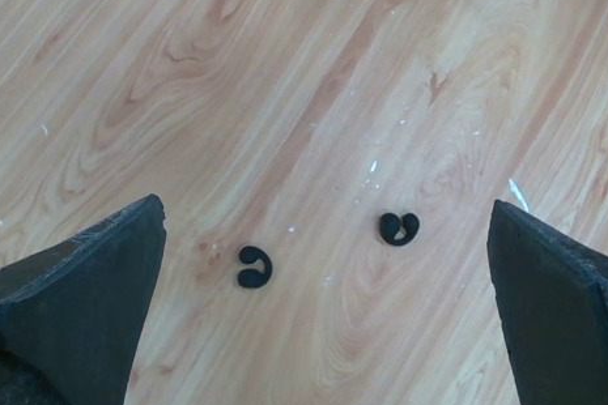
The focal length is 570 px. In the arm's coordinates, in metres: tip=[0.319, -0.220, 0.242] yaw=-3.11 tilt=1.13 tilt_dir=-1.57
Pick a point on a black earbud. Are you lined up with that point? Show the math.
Black earbud: at (255, 277)
Spot straight below the gripper: (298, 252)
Error right in the image ≈ -0.028 m
Error up in the image ≈ -0.016 m
Image right, in the arm's axes = (cos(yaw), sin(yaw)) = (cos(-3.11), sin(-3.11)) = (-1.000, -0.032)
Image up, in the arm's axes = (-sin(yaw), cos(yaw)) = (0.032, -1.000)
Move = error right · image right + error up · image up = -0.028 · (-1.000, -0.032) + (-0.016) · (0.032, -1.000) = (0.027, 0.017) m
Target = tip + move = (0.319, -0.220) + (0.027, 0.017) = (0.346, -0.203) m
Distance to move = √(0.027² + 0.017²) = 0.032 m
Lined up (within 0.02 m)? 0.032 ≥ 0.02, so no
